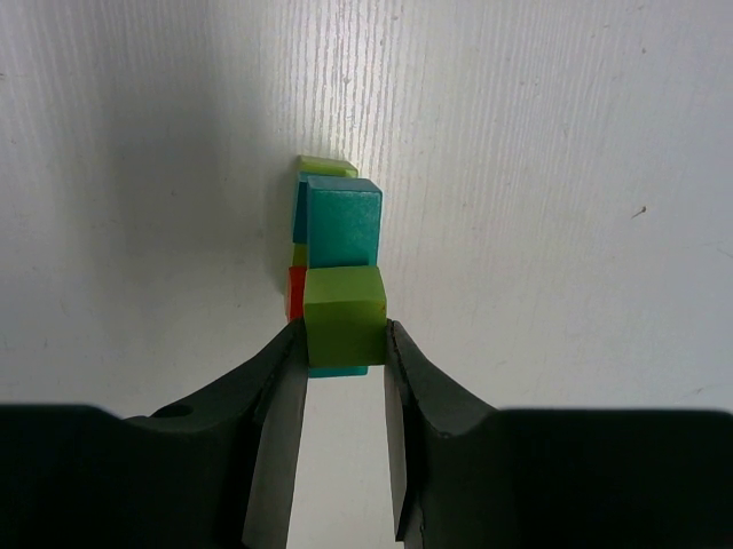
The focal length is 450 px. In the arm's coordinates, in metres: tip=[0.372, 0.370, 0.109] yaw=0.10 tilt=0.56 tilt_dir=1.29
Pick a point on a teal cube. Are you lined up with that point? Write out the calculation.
Teal cube: pixel (345, 205)
Spot straight below the gripper: (347, 331)
Offset right in the image ≈ 0.002 m
Offset up in the image ≈ 0.039 m
Image right, in the arm's axes = (cos(yaw), sin(yaw)) = (cos(0.10), sin(0.10)) = (0.995, 0.100)
Image up, in the arm's axes = (-sin(yaw), cos(yaw)) = (-0.100, 0.995)
Move = offset right × image right + offset up × image up = 0.002 × (0.995, 0.100) + 0.039 × (-0.100, 0.995) = (-0.002, 0.039) m
Goal = tip + move = (0.372, 0.370) + (-0.002, 0.039) = (0.370, 0.409) m
Length of the move = √((-0.002)² + 0.039²) = 0.039 m
Lined up (within 0.02 m)? 0.039 ≥ 0.02, so no
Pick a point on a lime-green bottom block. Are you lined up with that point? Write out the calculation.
Lime-green bottom block: pixel (345, 300)
Spot straight below the gripper: (347, 331)
Offset right in the image ≈ -0.002 m
Offset up in the image ≈ 0.015 m
Image right, in the arm's axes = (cos(yaw), sin(yaw)) = (cos(0.10), sin(0.10)) = (0.995, 0.100)
Image up, in the arm's axes = (-sin(yaw), cos(yaw)) = (-0.100, 0.995)
Move = offset right × image right + offset up × image up = -0.002 × (0.995, 0.100) + 0.015 × (-0.100, 0.995) = (-0.003, 0.015) m
Goal = tip + move = (0.372, 0.370) + (-0.003, 0.015) = (0.369, 0.385) m
Length of the move = √((-0.003)² + 0.015²) = 0.015 m
Lined up (within 0.02 m)? 0.015 < 0.02, so yes
